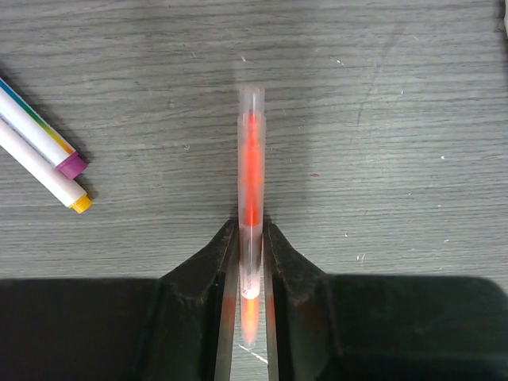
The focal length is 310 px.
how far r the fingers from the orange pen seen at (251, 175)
About 1.5 in
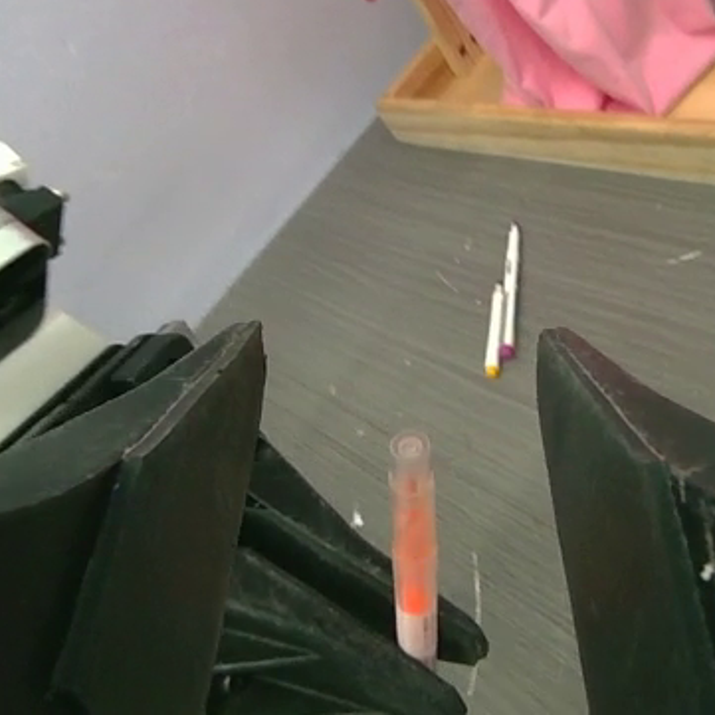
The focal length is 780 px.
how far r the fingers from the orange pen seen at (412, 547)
About 2.0 in
